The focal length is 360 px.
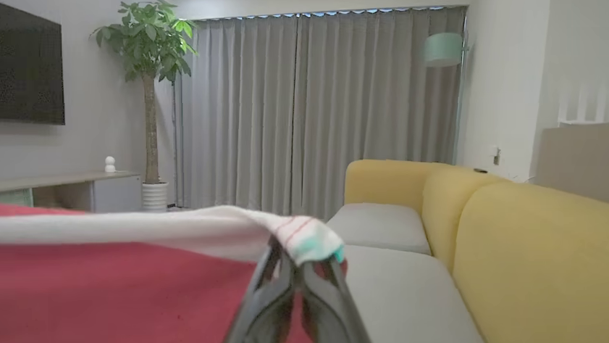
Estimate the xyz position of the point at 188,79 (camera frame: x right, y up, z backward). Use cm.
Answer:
(-131.6, 103.6, -414.5)

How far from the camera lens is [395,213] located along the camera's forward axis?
7.871 ft

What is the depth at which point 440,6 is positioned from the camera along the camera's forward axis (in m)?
3.491

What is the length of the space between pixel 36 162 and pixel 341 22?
116.49 inches

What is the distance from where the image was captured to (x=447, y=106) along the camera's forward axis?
356.8 centimetres

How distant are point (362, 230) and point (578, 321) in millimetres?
1401

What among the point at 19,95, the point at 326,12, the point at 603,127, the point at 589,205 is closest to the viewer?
the point at 589,205

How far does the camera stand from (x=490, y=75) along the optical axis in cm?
243.1

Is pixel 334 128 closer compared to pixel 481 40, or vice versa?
pixel 481 40

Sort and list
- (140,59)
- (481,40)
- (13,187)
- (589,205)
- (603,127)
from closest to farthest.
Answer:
(589,205), (603,127), (13,187), (481,40), (140,59)

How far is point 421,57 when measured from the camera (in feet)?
11.810

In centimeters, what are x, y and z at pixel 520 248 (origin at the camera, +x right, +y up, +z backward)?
(48.0, -17.1, -78.8)

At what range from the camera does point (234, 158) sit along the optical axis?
4081mm

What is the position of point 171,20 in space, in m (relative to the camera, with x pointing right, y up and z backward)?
(-1.234, 1.388, -3.411)

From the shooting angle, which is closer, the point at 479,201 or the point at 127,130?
the point at 479,201

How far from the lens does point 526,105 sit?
1.731 metres

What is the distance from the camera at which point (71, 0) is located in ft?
9.174

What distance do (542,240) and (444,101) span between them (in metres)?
3.100

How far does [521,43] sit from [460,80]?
1.698 metres

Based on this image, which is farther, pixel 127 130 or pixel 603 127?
pixel 127 130

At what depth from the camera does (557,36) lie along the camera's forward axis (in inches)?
61.30

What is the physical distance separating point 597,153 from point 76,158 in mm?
3240

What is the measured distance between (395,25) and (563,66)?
90.46 inches
